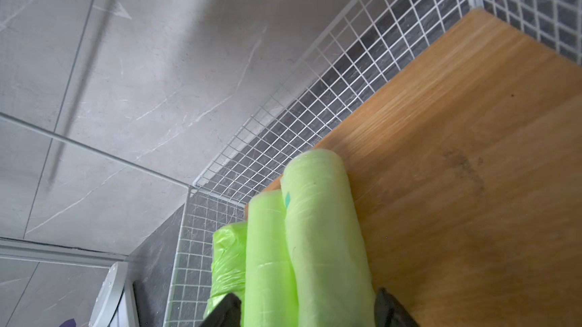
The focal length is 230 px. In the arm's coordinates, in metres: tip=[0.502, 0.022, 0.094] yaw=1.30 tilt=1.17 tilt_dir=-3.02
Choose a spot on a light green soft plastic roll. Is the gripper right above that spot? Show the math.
Light green soft plastic roll: at (326, 248)
Where the gripper would land: (342, 306)
Gap right in the image ~ -0.007 m
Gap up in the image ~ 0.027 m
Image right, in the arm's axes = (cos(yaw), sin(yaw)) = (cos(1.30), sin(1.30)) = (0.267, 0.964)
Image up, in the arm's axes = (-sin(yaw), cos(yaw)) = (-0.964, 0.267)
Move = gap right * image right + gap up * image up = -0.007 * (0.267, 0.964) + 0.027 * (-0.964, 0.267) = (-0.028, 0.000) m
Target = tip + move = (0.502, 0.022) + (-0.028, 0.000) = (0.474, 0.022) m
Distance to move = sqrt((-0.028)**2 + 0.000**2) = 0.028 m
Lined up (within 0.02 m)? 0.028 >= 0.02, so no
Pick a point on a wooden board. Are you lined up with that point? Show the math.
Wooden board: at (492, 151)
Where the gripper would land: (342, 306)
Gap right in the image ~ 0.079 m
Gap up in the image ~ 0.070 m
Image right, in the arm's axes = (cos(yaw), sin(yaw)) = (cos(1.30), sin(1.30)) = (0.267, 0.964)
Image up, in the arm's axes = (-sin(yaw), cos(yaw)) = (-0.964, 0.267)
Move = gap right * image right + gap up * image up = 0.079 * (0.267, 0.964) + 0.070 * (-0.964, 0.267) = (-0.046, 0.095) m
Target = tip + move = (0.502, 0.022) + (-0.046, 0.095) = (0.456, 0.117) m
Distance to move = sqrt((-0.046)**2 + 0.095**2) = 0.106 m
Lined up (within 0.02 m)? 0.106 >= 0.02, so no
